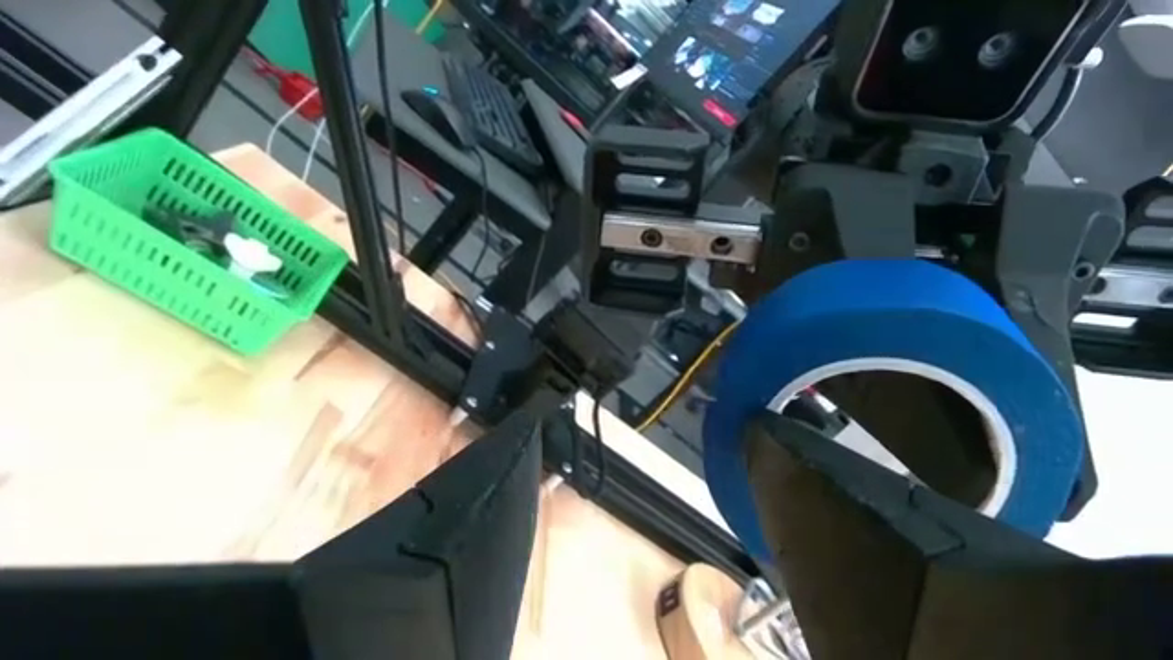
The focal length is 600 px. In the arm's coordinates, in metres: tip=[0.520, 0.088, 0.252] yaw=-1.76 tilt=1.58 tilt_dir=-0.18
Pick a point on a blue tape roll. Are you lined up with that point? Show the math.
Blue tape roll: at (889, 310)
Going straight down, the gripper lands at: (657, 432)
Gap right in the picture ~ 0.012 m
Gap up in the picture ~ -0.005 m (measured in the arm's xy plane; from this camera angle, the point appears above the landing spot)
Picture right, in the arm's axes = (cos(yaw), sin(yaw)) = (cos(-1.76), sin(-1.76)) = (-0.188, -0.982)
Picture up, in the arm's axes = (-sin(yaw), cos(yaw)) = (0.982, -0.188)
Move = gap right * picture right + gap up * picture up = 0.012 * (-0.188, -0.982) + (-0.005) * (0.982, -0.188) = (-0.007, -0.011) m
New position = tip + move = (0.520, 0.088) + (-0.007, -0.011) = (0.513, 0.077) m
Distance to move = sqrt((-0.007)**2 + (-0.011)**2) = 0.013 m
Lined up (within 0.02 m)? 0.013 < 0.02, so yes
